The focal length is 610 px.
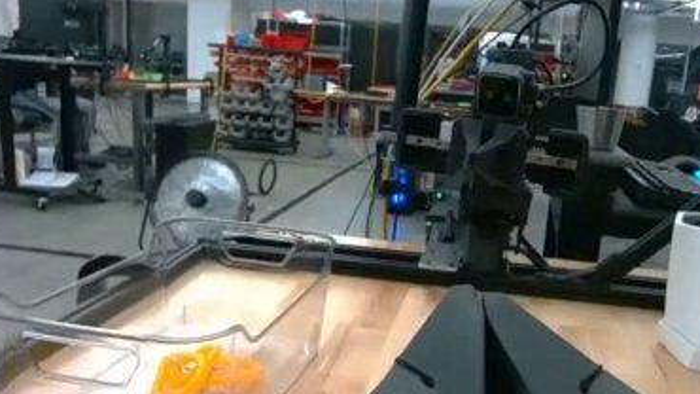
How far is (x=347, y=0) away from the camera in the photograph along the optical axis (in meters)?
5.197

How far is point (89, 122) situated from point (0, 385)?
4.541m

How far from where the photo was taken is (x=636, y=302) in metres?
0.706

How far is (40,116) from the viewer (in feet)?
14.676

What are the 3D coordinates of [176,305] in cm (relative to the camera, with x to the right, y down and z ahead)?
(-17.3, 11.1, 64.7)

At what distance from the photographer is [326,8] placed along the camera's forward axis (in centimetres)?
527.0

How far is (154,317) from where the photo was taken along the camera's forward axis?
621 millimetres

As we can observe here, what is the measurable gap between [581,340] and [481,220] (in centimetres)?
19.1

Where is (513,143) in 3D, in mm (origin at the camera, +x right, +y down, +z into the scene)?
(161, -53, 587)

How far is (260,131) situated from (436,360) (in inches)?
200.91

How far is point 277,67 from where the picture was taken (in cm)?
503.8

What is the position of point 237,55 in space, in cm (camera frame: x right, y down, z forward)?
(-87.6, -112.6, 507.3)

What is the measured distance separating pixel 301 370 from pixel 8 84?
4391 mm

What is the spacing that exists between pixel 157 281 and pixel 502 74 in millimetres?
424

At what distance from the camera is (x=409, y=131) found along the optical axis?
58.8 centimetres

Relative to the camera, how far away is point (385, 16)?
512.0 cm

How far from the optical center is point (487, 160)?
59.3cm
